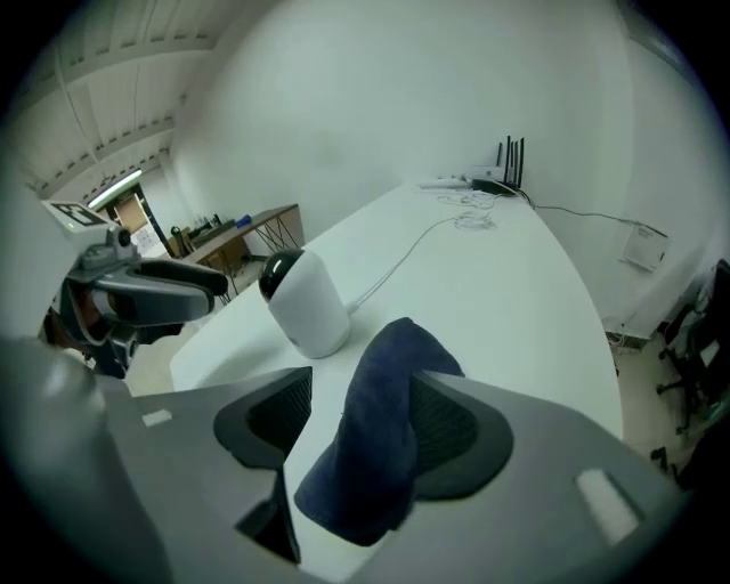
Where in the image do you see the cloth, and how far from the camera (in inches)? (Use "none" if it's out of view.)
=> (381, 423), 3.4 inches
